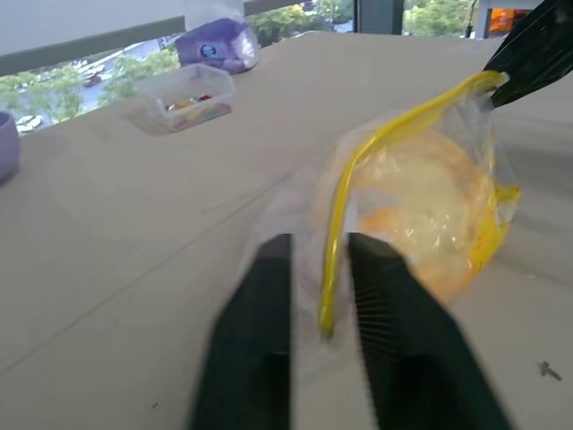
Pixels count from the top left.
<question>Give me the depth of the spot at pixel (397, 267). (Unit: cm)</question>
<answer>Around 7.8 cm.</answer>
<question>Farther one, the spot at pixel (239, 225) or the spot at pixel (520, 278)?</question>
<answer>The spot at pixel (239, 225).</answer>
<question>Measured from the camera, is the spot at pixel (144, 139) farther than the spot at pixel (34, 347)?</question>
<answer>Yes.</answer>
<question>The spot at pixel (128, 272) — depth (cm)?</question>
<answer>Around 22.8 cm.</answer>
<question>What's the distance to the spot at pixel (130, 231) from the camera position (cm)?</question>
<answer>Around 26.1 cm.</answer>
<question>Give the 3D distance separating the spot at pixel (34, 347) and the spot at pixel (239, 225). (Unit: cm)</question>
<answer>Around 13.6 cm.</answer>
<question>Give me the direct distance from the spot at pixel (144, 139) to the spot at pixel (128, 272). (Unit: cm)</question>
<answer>Around 21.6 cm.</answer>
